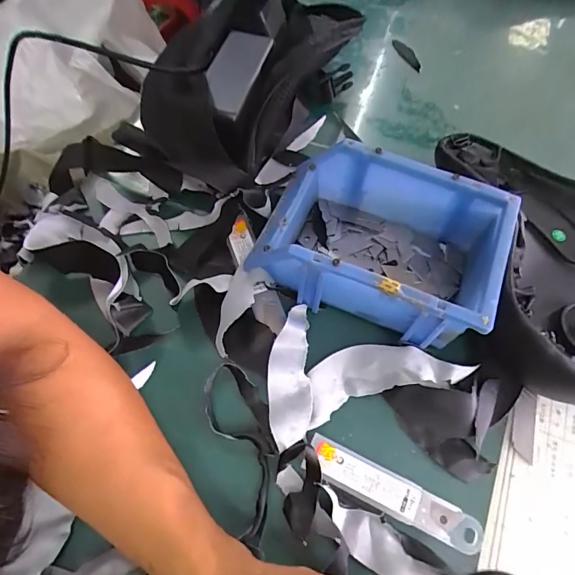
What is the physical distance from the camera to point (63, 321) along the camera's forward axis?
278 millimetres

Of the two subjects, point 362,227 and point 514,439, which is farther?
point 362,227

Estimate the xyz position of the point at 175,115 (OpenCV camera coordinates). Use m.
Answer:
(-0.097, -0.148, 0.355)

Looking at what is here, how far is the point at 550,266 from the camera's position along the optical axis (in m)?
0.313

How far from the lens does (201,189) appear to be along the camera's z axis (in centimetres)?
39.3

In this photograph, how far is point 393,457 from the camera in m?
0.293

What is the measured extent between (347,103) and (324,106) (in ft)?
0.099

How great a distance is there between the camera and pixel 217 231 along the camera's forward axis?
37.2 cm

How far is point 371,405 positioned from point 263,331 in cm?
10.0

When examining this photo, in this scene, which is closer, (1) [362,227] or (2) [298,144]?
(1) [362,227]

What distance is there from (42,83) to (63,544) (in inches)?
36.19

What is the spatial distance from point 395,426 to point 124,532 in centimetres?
18.9

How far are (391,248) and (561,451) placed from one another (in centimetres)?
20.0

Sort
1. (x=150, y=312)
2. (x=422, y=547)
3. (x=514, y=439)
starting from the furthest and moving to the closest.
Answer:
(x=150, y=312)
(x=514, y=439)
(x=422, y=547)

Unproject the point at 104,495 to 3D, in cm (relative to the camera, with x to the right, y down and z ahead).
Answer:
(-10.4, 11.8, 23.3)

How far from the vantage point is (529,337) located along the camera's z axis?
275mm

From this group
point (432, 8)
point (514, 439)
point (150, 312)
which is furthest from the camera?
point (432, 8)

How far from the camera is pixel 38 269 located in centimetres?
34.9

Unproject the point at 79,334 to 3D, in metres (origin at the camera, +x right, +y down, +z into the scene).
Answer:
(-0.142, 0.032, 0.280)

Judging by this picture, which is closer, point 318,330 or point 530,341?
point 530,341

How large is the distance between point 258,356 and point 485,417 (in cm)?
17.3

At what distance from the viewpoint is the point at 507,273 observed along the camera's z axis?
27.9 cm

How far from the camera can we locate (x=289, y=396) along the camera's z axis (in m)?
0.304
